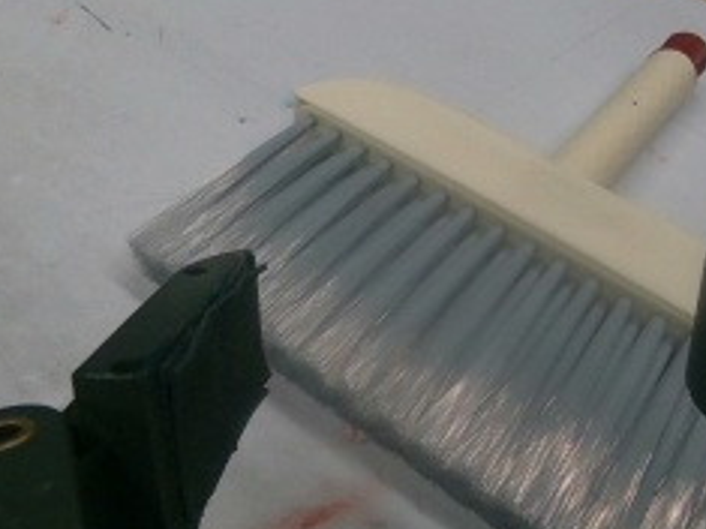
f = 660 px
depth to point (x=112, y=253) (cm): 17.7
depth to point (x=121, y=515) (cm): 7.1
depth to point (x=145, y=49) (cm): 24.6
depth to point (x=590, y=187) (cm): 18.3
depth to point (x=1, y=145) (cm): 20.1
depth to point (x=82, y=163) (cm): 19.9
